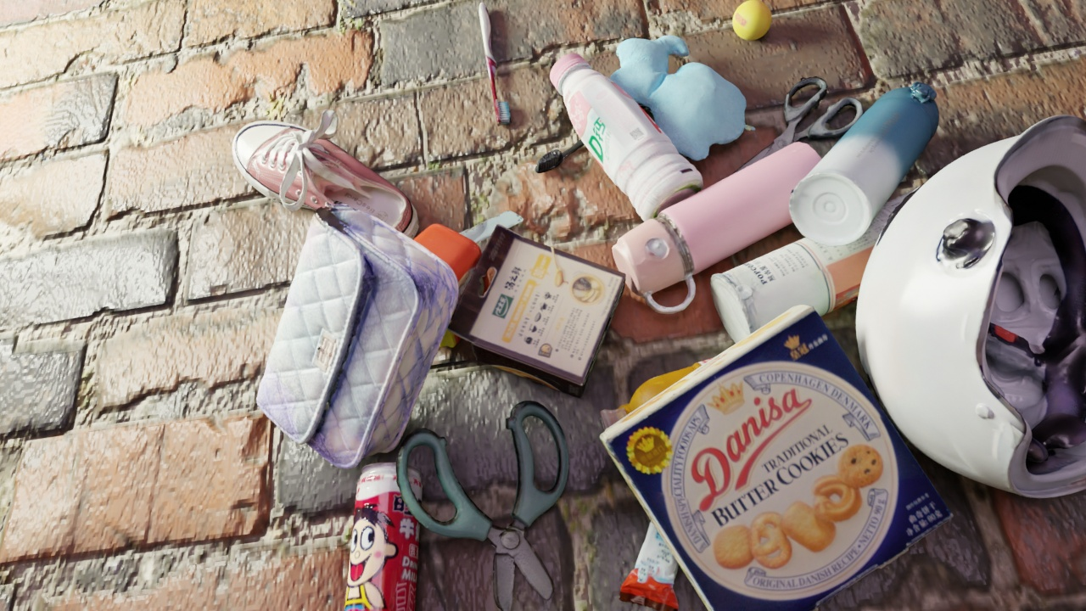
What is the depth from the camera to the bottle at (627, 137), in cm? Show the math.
Edge pixels: (561, 56), (676, 203)
Actual span across the view ≈ 18.1 cm
Span in pixels = √((676 − 561)² + (203 − 56)²) = 187 px
Focal length ≈ 780 px
Distance from the camera = focal length × actual span / span in pixels = 780 × 18.1 / 187 = 75.5 cm
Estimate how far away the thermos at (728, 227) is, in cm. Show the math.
Edge pixels: (625, 278), (820, 158)
Actual span across the view ≈ 20.7 cm
Span in pixels = √((820 − 625)² + (278 − 158)²) = 229 px
Distance from the camera = focal length × actual span / span in pixels = 780 × 20.7 / 229 = 70.5 cm
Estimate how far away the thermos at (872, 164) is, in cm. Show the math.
Edge pixels: (935, 91), (803, 236)
Actual span across the view ≈ 16.9 cm
Span in pixels = √((935 − 803)² + (236 − 91)²) = 196 px
Distance from the camera = focal length × actual span / span in pixels = 780 × 16.9 / 196 = 67.3 cm
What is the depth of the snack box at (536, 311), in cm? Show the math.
Edge pixels: (464, 284), (604, 338)
Actual span across the view ≈ 13.3 cm
Span in pixels = √((604 − 464)² + (338 − 284)²) = 150 px
Distance from the camera = focal length × actual span / span in pixels = 780 × 13.3 / 150 = 69.2 cm
